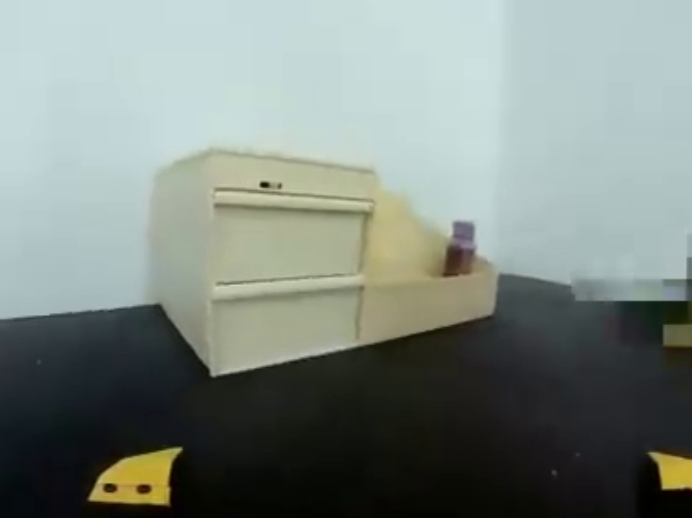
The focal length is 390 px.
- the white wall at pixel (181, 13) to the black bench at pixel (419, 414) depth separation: 14 centimetres
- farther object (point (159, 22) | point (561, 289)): point (561, 289)
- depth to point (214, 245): 23 centimetres
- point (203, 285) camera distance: 24 centimetres
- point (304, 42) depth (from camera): 46 centimetres
